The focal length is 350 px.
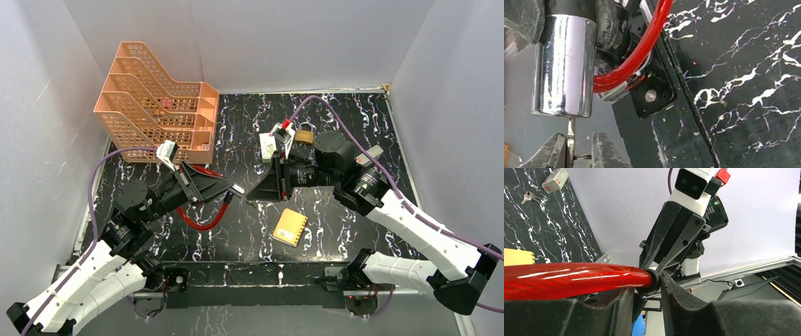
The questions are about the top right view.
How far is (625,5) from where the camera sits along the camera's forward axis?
2.132 ft

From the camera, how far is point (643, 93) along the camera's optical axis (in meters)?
0.555

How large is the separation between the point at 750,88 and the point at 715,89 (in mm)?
47

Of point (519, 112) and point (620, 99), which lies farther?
point (519, 112)

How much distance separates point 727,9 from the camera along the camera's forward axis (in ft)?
1.716

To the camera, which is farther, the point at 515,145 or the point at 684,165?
the point at 515,145

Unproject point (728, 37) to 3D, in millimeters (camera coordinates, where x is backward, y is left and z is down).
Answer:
(-507, -101, -62)

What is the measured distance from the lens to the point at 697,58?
0.524 m

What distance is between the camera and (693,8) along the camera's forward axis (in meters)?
0.558

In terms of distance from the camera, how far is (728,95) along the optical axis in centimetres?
47.8

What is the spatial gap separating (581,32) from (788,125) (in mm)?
347

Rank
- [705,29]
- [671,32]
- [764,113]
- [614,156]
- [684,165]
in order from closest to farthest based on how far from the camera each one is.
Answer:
1. [614,156]
2. [764,113]
3. [684,165]
4. [705,29]
5. [671,32]

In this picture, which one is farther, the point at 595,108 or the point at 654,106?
the point at 595,108

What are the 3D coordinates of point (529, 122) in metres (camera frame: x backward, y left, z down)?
(-0.714, 0.259, 0.081)

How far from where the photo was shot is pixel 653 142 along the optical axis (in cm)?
52.1

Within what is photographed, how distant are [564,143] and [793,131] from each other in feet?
1.143

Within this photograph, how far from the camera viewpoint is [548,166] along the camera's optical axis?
97 millimetres

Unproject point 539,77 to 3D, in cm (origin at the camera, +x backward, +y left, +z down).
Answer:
(-13.7, 4.5, -0.3)

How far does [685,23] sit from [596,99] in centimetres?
19.9

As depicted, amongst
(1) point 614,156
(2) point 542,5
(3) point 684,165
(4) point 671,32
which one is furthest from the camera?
(4) point 671,32

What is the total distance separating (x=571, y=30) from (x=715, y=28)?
16.13 inches

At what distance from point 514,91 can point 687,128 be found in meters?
0.469

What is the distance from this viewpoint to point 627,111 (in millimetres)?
568
